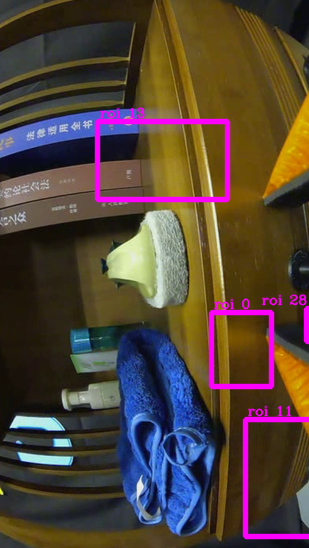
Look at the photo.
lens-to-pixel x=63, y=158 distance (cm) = 33.0
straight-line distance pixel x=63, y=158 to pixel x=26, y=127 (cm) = 8.6
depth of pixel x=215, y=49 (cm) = 11.9
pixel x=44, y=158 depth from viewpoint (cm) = 31.4
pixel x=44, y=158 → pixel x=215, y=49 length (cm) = 30.2
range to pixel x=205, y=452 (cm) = 13.3
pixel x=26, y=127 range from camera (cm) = 26.6
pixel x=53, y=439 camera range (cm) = 34.0
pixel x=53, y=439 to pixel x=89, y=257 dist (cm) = 34.6
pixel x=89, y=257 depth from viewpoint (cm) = 46.6
